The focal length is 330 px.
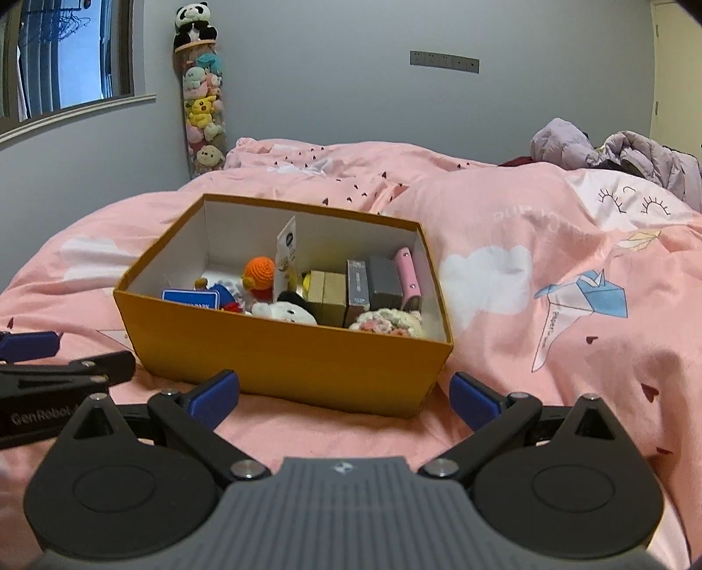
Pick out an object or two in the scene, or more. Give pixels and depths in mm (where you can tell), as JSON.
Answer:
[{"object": "white plush toy", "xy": [283, 311]}, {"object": "tall white sachet", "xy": [286, 258], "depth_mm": 368}, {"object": "pink cylindrical case", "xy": [408, 273], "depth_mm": 376}, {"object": "orange crocheted ball", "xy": [260, 268], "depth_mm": 393}, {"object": "lilac padded jacket", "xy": [614, 153]}, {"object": "blue card-like packet", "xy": [191, 302]}]

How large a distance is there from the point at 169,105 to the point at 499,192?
1.97m

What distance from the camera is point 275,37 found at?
1.48 m

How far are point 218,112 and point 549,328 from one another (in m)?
2.08

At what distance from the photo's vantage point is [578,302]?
0.25 m

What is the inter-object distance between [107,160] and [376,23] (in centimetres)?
161.7

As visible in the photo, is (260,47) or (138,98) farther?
(260,47)

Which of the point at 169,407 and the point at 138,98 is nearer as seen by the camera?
the point at 169,407

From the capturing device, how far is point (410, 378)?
264 mm

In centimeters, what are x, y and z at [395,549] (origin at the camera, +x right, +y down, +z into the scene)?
(0.7, 3.7, 3.7)

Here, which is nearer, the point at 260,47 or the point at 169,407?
the point at 169,407

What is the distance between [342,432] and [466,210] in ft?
0.91

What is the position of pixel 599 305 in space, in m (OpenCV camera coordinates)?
(0.228, 0.009, 0.233)

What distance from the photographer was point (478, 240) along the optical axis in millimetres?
327

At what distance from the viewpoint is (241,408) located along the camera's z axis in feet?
0.94

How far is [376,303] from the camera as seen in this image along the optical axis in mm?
354

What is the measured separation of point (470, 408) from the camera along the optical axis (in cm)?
10.9

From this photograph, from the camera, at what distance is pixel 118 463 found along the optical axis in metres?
0.05
